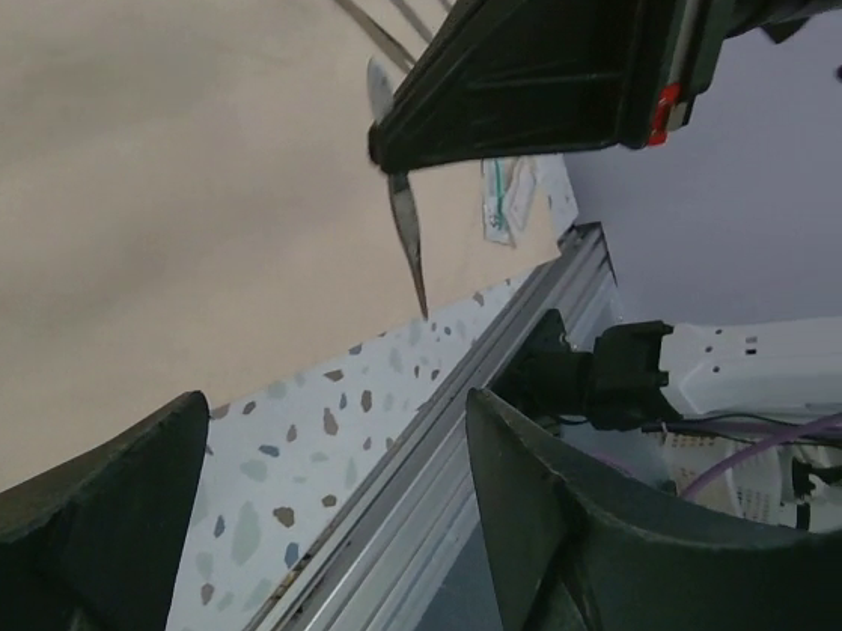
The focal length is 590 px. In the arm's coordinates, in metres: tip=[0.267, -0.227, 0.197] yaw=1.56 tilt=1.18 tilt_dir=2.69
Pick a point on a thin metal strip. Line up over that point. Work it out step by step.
Thin metal strip: at (315, 595)
Where the gripper would land: (63, 388)
Error right in the picture ≈ 0.168 m
Error up in the picture ≈ -0.133 m
Picture right, in the arm's axes = (cos(yaw), sin(yaw)) = (cos(1.56), sin(1.56)) = (0.011, 1.000)
Picture up, in the arm's axes = (-sin(yaw), cos(yaw)) = (-1.000, 0.011)
Move = error right × picture right + error up × picture up = 0.168 × (0.011, 1.000) + (-0.133) × (-1.000, 0.011) = (0.135, 0.167) m
Target = tip + move = (0.267, -0.227) + (0.135, 0.167) = (0.402, -0.060) m
Distance to move = √(0.135² + 0.167²) = 0.215 m
Already lined up (within 0.02 m)? 0.215 ≥ 0.02, so no
